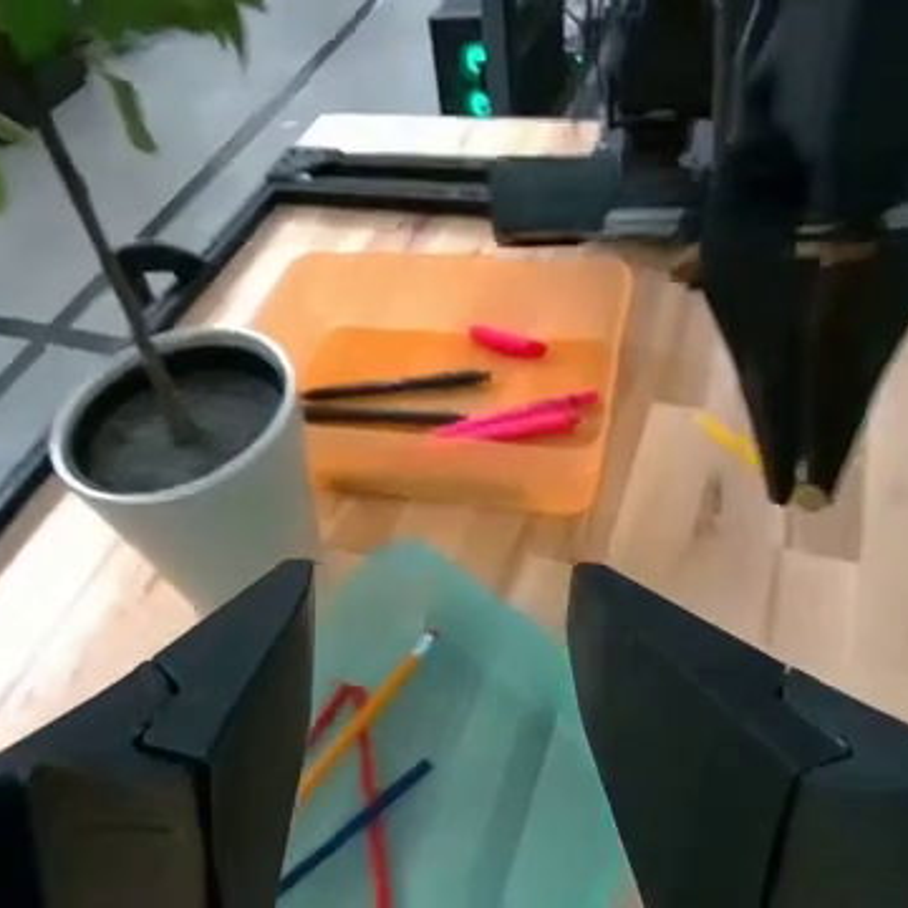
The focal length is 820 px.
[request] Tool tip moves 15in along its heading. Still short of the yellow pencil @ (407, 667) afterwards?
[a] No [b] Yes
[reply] a
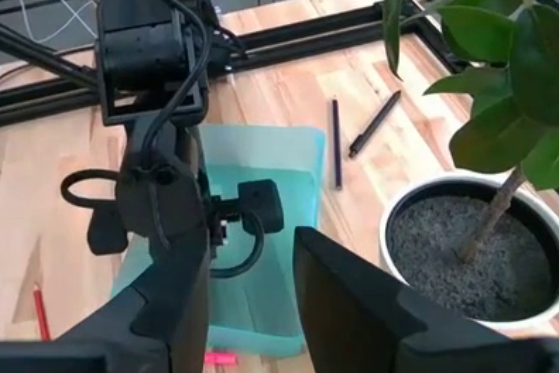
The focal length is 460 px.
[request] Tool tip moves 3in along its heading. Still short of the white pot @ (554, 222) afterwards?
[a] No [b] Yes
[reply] b
